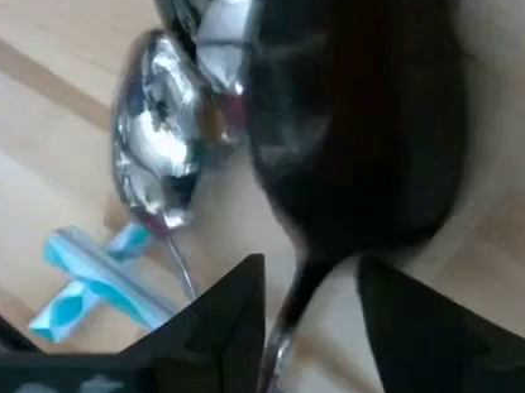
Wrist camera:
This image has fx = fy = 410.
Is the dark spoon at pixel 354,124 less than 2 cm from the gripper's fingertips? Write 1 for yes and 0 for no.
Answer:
0
